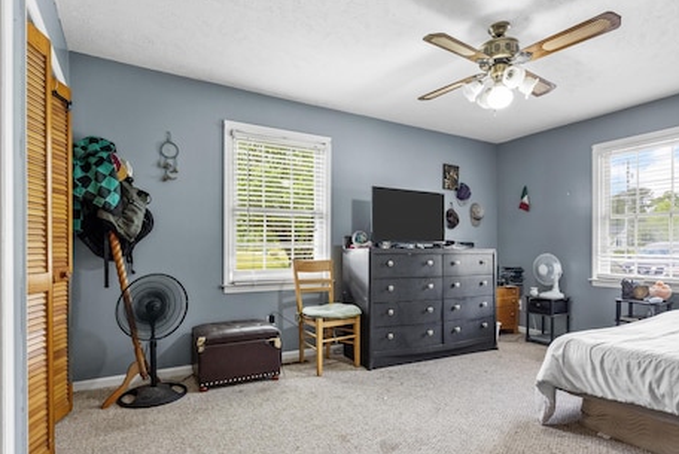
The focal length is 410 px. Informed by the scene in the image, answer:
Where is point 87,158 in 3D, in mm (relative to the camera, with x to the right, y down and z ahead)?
(-1790, -479, 3033)

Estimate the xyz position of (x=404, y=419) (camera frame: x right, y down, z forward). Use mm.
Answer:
(425, 1253, 2598)

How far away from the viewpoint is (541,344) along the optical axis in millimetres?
4584

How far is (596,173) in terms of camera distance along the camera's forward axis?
4.56 meters

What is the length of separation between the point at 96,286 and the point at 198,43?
79.4 inches

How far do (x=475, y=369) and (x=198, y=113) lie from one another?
3.40 m

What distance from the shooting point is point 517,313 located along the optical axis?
5.18 meters

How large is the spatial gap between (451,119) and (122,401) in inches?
165

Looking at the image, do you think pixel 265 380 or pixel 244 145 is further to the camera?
pixel 244 145

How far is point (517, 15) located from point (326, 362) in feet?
10.5

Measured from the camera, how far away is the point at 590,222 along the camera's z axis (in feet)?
15.0

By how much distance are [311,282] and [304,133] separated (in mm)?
1517

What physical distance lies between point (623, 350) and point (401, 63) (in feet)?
8.42

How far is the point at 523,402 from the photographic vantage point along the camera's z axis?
2833 millimetres

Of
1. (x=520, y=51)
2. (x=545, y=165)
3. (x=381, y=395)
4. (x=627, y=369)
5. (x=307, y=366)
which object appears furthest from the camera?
(x=545, y=165)

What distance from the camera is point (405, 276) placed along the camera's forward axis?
156 inches

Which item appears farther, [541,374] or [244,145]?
[244,145]

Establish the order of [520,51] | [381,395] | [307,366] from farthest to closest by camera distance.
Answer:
[307,366] → [381,395] → [520,51]

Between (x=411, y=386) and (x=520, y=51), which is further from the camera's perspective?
(x=411, y=386)

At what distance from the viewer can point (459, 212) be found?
17.7 ft

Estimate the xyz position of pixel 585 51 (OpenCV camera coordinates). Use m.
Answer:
(1.84, -1.30, 3.09)

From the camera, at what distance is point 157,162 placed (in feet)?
11.7

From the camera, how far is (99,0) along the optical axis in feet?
8.73
